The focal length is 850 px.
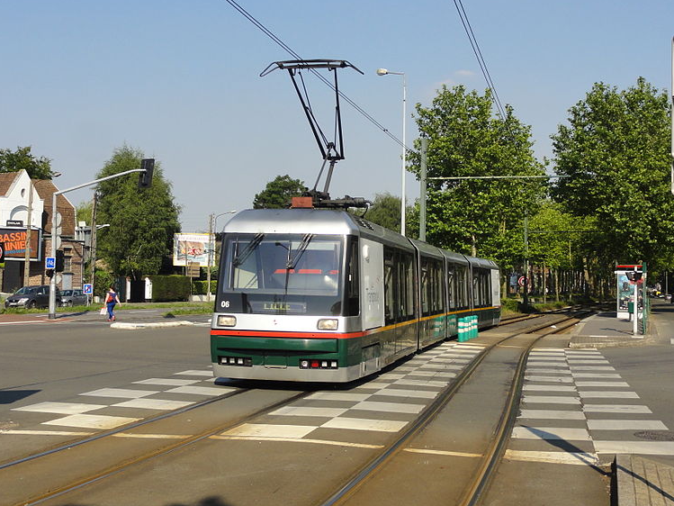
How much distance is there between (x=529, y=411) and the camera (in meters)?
11.9

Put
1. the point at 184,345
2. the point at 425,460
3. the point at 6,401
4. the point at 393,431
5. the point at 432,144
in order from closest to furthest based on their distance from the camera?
the point at 425,460, the point at 393,431, the point at 6,401, the point at 184,345, the point at 432,144

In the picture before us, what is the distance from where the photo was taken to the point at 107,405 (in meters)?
11.5

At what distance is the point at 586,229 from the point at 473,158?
21757 mm

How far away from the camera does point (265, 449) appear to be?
28.1 feet

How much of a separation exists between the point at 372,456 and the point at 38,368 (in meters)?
10.3

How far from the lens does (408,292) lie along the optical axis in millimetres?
18059

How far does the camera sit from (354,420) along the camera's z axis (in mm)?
10511

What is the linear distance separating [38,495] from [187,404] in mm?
5276

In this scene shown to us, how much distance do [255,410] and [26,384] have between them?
190 inches

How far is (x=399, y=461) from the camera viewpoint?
26.9ft

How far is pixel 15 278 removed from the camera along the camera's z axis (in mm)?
68851

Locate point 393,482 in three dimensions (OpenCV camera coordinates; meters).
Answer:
(0.49, 1.97, 7.32)

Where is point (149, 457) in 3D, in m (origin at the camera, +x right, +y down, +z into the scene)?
(-1.76, 1.93, 8.03)

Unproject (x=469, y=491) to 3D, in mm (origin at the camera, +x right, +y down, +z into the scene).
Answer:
(1092, 1965, 7020)

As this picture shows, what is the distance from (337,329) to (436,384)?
3009mm

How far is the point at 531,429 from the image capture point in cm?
1033

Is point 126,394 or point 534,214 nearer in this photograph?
point 126,394

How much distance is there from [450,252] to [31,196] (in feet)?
130

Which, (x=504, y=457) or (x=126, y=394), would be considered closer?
(x=504, y=457)

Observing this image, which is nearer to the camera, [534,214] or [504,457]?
[504,457]

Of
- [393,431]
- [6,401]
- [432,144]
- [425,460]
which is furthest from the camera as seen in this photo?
[432,144]

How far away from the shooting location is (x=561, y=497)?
22.8 feet
